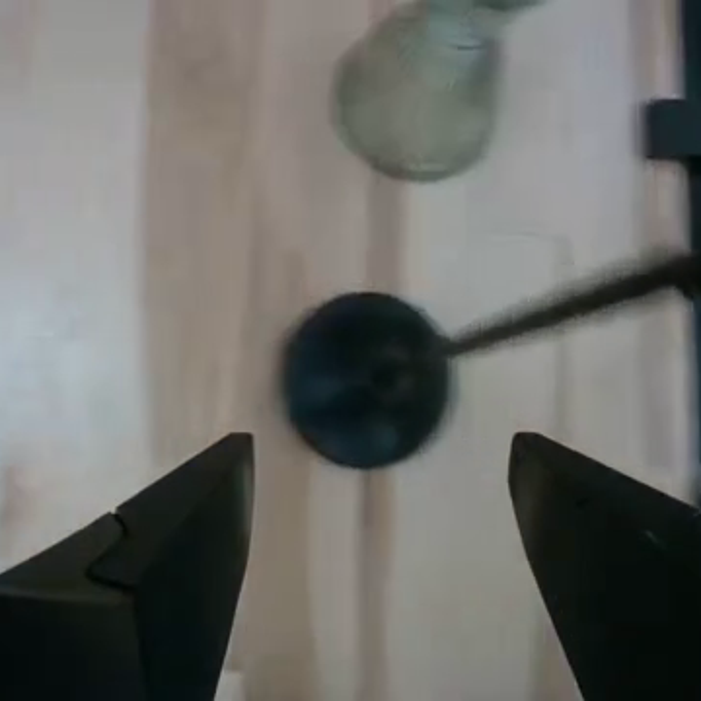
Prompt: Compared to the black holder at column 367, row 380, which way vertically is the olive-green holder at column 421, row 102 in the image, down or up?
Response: up

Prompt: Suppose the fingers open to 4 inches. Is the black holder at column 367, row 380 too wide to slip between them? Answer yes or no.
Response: no

